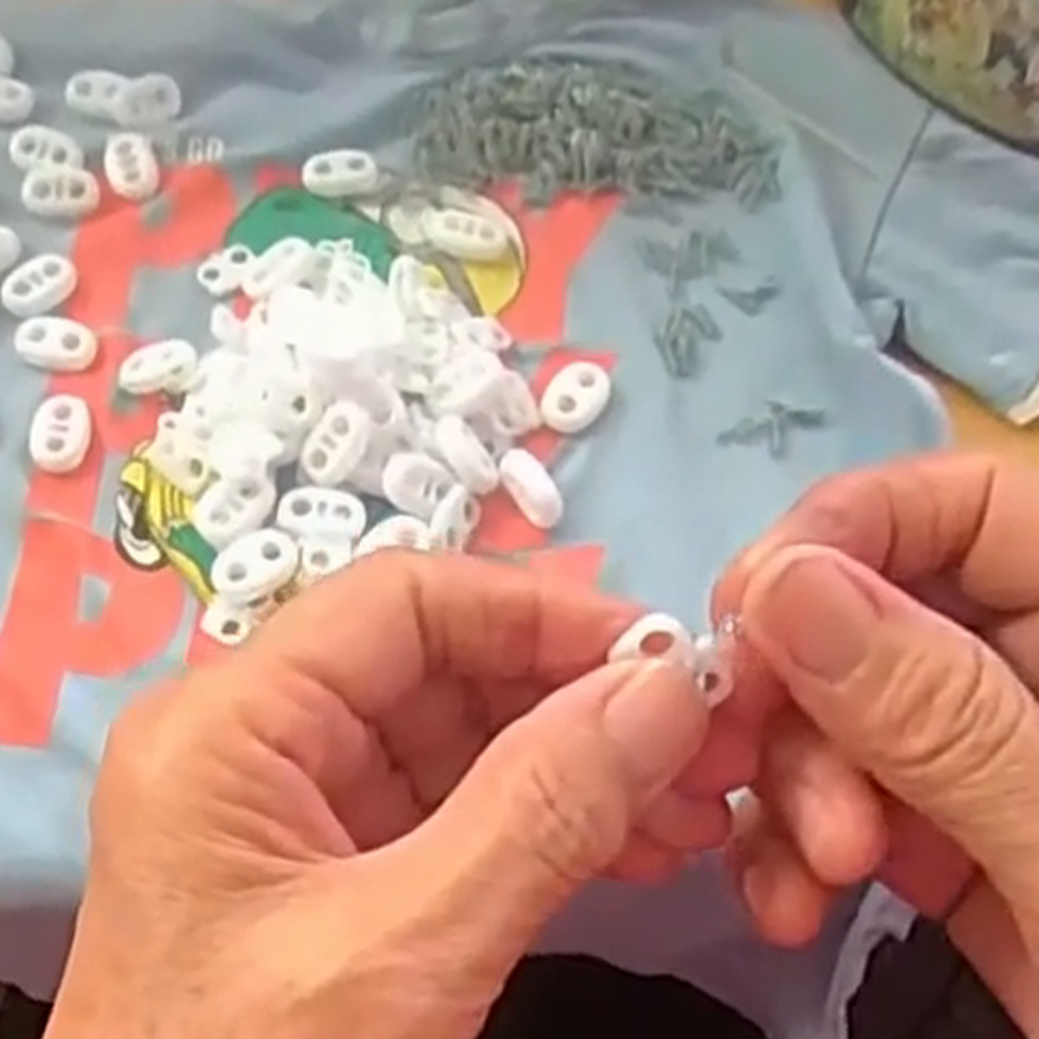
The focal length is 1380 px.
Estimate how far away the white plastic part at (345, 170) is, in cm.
41.5
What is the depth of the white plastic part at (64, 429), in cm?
36.7
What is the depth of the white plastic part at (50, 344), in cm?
38.2
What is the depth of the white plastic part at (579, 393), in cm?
37.4
